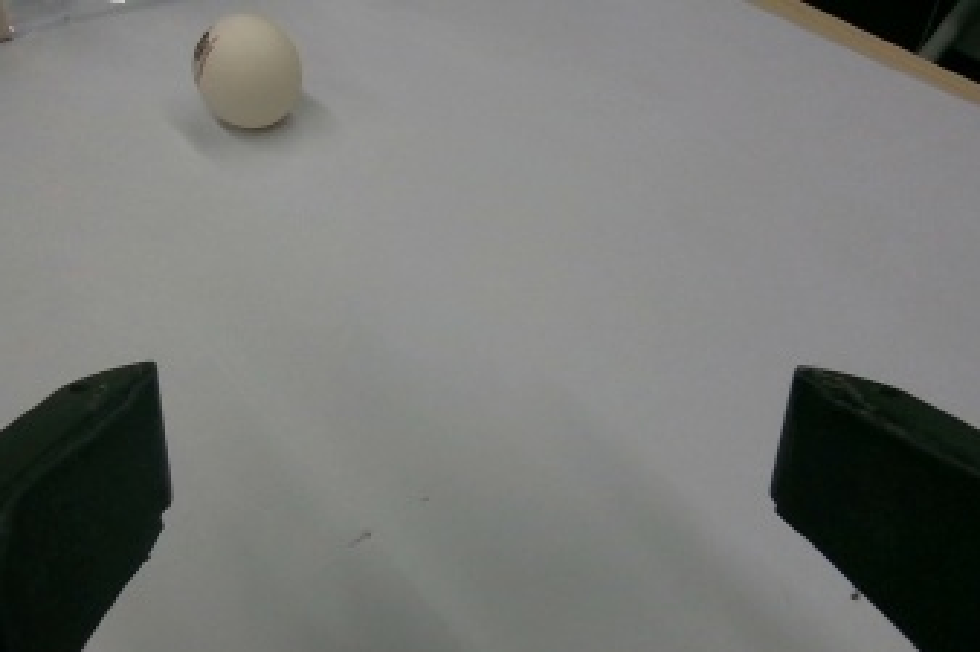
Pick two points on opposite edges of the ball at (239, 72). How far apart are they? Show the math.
Real span ≈ 3.7 cm
Endpoints: (195, 72), (300, 72)
Apparent span = 300 − 195 = 105 px
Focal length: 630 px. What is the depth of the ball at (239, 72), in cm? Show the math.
Depth = focal length × real span / apparent span = 630 × 3.7 / 105 = 22.2 cm
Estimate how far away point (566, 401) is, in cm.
18.5
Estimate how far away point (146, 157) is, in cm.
23.3
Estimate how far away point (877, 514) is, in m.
0.075
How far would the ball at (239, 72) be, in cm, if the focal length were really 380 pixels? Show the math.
Depth = focal length × real span / apparent span = 380 × 3.7 / 105 = 13.4 cm
